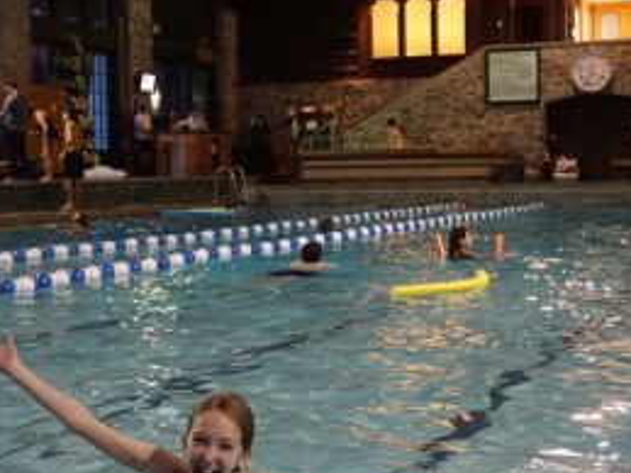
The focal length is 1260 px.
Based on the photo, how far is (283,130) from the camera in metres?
32.6

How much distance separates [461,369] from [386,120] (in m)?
22.1

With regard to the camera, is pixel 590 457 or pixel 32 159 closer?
pixel 590 457

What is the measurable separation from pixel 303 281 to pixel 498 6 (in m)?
21.6

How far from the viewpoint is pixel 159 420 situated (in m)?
5.08

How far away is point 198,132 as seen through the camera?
88.3ft

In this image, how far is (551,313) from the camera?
7.91 metres

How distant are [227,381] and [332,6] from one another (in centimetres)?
2680

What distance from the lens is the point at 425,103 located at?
28.0 meters

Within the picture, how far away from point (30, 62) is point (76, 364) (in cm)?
1974

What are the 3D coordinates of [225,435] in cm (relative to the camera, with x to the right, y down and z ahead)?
(-22, 48, 303)

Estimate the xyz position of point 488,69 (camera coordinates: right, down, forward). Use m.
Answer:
(3.82, -3.68, 27.54)

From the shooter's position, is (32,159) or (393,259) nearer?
(393,259)

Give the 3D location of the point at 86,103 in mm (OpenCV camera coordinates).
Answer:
(-4634, -2692, 25563)

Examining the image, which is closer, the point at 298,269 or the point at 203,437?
the point at 203,437

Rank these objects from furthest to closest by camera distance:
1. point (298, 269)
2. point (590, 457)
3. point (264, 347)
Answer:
point (298, 269) → point (264, 347) → point (590, 457)

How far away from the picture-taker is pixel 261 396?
5549 millimetres

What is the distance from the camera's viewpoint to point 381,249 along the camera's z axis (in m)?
12.9

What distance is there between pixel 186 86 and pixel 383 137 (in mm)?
6388

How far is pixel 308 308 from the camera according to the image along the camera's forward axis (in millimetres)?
8392

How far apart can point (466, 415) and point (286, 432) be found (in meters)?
0.74

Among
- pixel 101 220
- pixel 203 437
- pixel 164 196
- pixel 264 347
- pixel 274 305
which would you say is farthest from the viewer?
pixel 164 196

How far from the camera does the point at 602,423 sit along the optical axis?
481 centimetres
